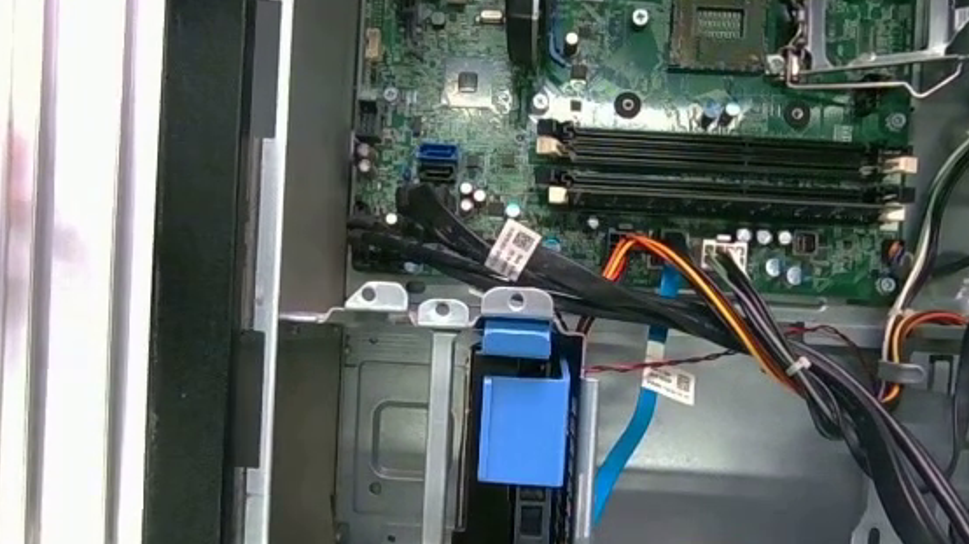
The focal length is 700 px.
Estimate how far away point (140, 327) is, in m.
0.335
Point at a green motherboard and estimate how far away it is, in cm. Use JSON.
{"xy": [649, 112], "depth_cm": 30.9}
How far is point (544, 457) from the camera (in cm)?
17.1
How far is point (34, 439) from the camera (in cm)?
33.7
